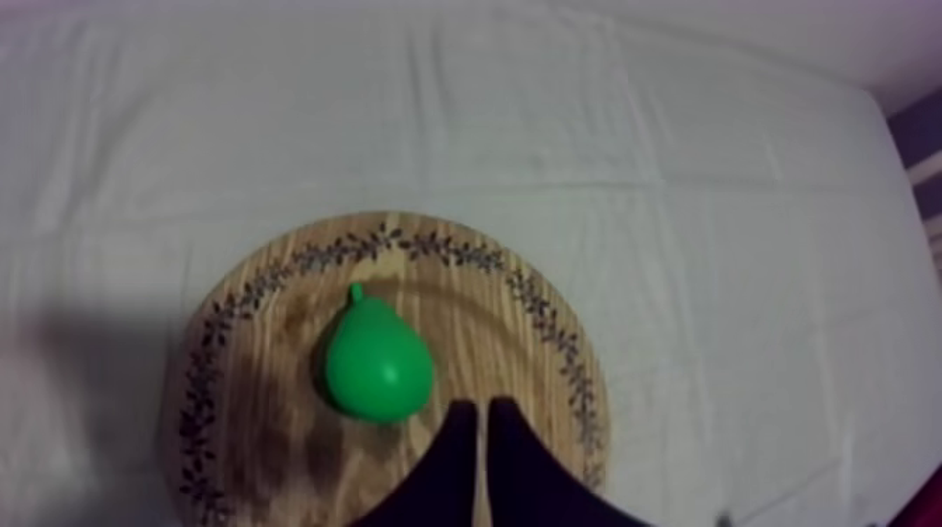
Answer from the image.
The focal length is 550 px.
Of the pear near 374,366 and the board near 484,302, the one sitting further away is the board.
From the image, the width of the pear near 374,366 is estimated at 7.3cm.
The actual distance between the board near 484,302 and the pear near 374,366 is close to 10.9cm.
